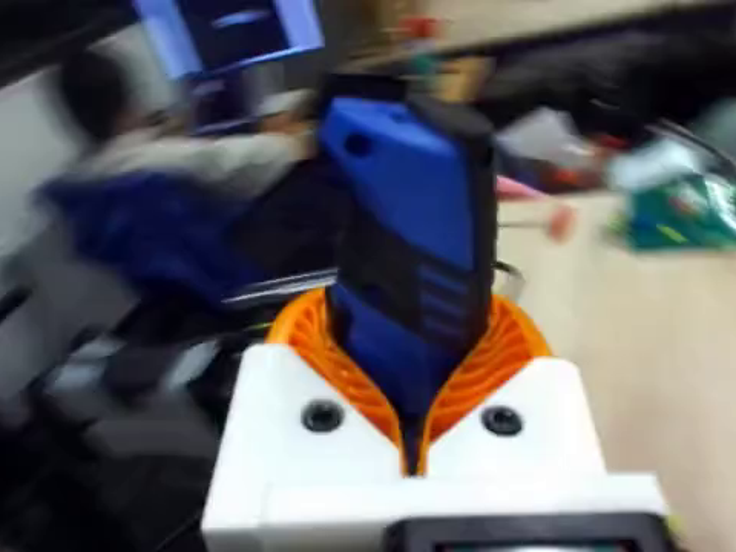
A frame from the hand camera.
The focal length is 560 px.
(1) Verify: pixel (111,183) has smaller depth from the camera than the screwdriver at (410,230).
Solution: no
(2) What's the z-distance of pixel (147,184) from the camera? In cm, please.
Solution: 144.0 cm
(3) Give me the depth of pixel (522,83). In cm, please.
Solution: 262.7 cm
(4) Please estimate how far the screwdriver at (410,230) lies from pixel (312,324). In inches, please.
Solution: 1.7 in
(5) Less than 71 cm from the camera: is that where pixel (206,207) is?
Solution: no
